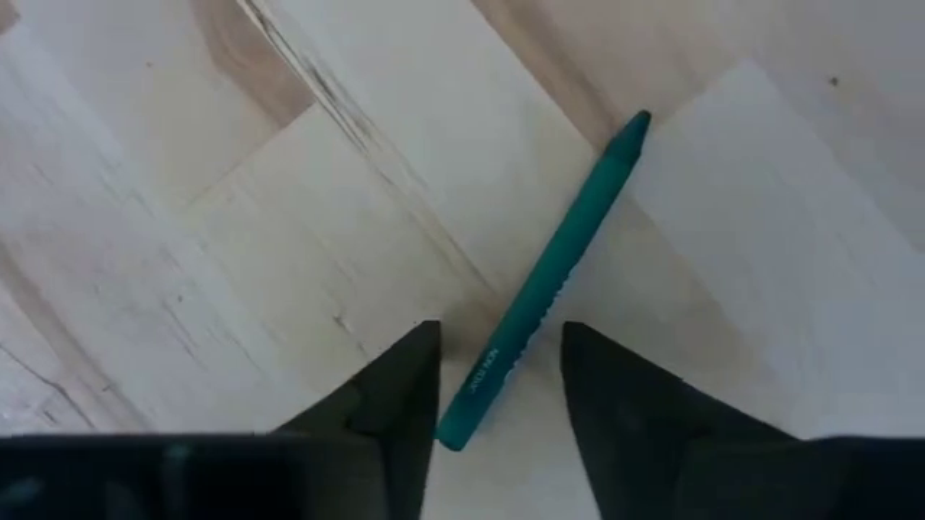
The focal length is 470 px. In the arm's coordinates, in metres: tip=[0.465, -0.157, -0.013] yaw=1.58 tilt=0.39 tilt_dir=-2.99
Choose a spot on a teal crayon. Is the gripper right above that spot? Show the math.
Teal crayon: pixel (586, 214)
Spot straight below the gripper: (509, 345)
Gap right in the image: about 0.017 m
Gap up in the image: about 0.029 m
Image right, in the arm's axes = (cos(yaw), sin(yaw)) = (cos(1.58), sin(1.58)) = (-0.009, 1.000)
Image up, in the arm's axes = (-sin(yaw), cos(yaw)) = (-1.000, -0.009)
Move = gap right * image right + gap up * image up = 0.017 * (-0.009, 1.000) + 0.029 * (-1.000, -0.009) = (-0.029, 0.017) m
Target = tip + move = (0.465, -0.157) + (-0.029, 0.017) = (0.436, -0.140) m
Length of the move = sqrt((-0.029)^2 + 0.017^2) = 0.034 m
Lined up (within 0.02 m)? 0.034 >= 0.02, so no
